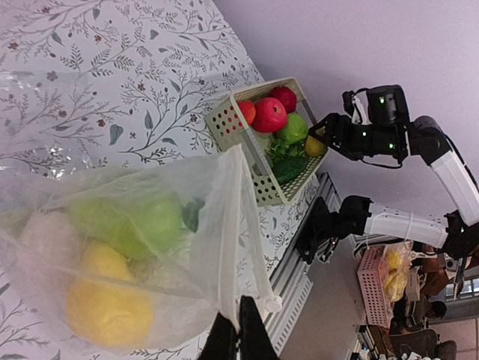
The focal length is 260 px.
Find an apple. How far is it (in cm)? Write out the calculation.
Location: (272, 115)
Opposite edges: (269, 97), (269, 132)
Apparent span = 132 - 97 = 35 px
True span ≈ 7.2 cm
Distance from the camera = focal length * true span / apparent span = 260 * 7.2 / 35 = 53.5 cm
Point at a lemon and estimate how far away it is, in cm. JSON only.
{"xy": [108, 314], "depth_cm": 16.7}
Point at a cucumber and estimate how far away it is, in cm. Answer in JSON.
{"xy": [288, 169], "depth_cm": 49.9}
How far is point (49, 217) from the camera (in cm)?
22.9
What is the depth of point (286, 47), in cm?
61.9
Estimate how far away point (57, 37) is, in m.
0.272
